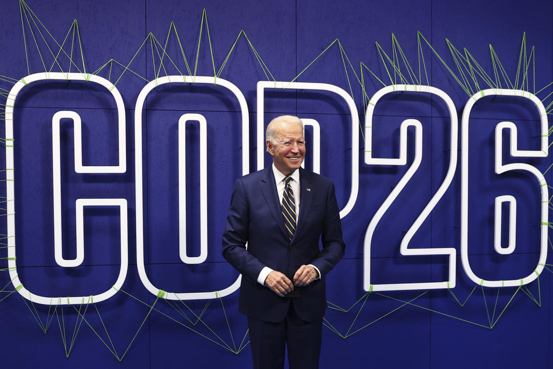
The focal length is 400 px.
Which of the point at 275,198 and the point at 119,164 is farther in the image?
the point at 119,164

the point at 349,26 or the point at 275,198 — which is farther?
the point at 349,26

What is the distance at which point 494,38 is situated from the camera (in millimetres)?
2979

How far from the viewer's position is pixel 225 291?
255 centimetres

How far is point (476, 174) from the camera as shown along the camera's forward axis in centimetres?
293

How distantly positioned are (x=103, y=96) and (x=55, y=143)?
413 millimetres

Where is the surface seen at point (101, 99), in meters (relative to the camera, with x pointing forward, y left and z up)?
(2.56, 1.12, 0.55)

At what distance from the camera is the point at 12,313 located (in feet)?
8.32

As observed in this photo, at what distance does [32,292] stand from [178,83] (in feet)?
5.35

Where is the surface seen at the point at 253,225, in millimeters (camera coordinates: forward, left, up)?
(1888, 108, -194)

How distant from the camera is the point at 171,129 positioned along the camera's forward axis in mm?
2629

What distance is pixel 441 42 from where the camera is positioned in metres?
2.91

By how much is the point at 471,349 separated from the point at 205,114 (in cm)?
259

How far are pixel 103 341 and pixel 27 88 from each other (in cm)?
168

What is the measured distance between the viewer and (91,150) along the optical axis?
2.55 m

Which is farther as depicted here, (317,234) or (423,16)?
(423,16)

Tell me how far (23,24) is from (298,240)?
2192 mm

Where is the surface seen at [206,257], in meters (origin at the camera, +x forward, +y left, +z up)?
(2.56, 0.45, -0.47)

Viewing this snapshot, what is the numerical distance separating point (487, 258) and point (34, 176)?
3.18 m

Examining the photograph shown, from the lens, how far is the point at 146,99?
260 centimetres

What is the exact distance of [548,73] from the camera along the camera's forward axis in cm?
305
